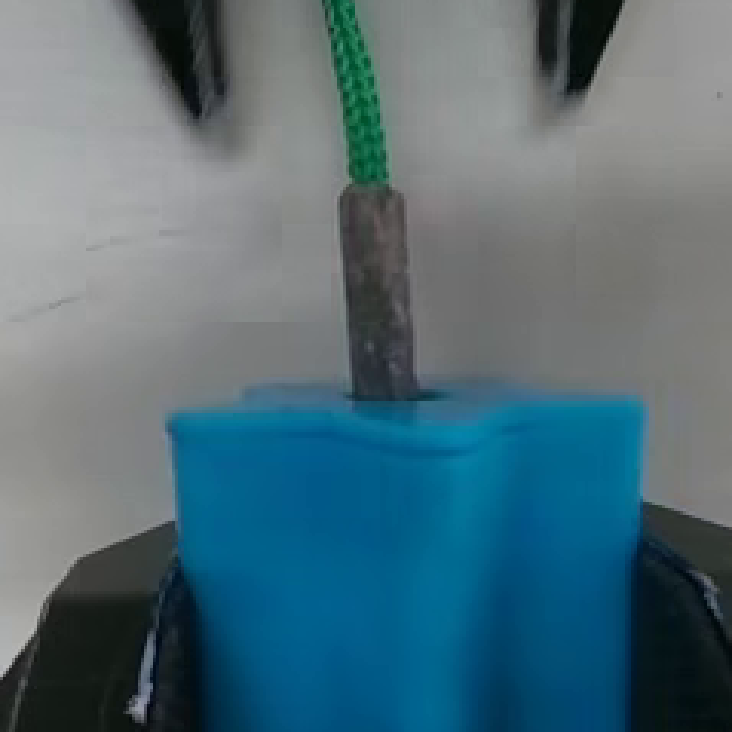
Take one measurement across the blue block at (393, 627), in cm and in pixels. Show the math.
True size ≈ 2.9 cm
Edges: (200, 627), (629, 627)
Size in the image = 629 - 200 = 429 px
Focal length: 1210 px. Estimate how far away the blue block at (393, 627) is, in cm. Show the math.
Distance from the camera = focal length · true size / size in the image = 1210 · 2.9 / 429 = 8.2 cm
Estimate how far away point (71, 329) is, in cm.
10.0
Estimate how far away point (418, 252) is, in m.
0.099
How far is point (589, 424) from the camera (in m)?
0.080
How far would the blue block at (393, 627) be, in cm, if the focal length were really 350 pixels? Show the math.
Distance from the camera = focal length · true size / size in the image = 350 · 2.9 / 429 = 2.4 cm
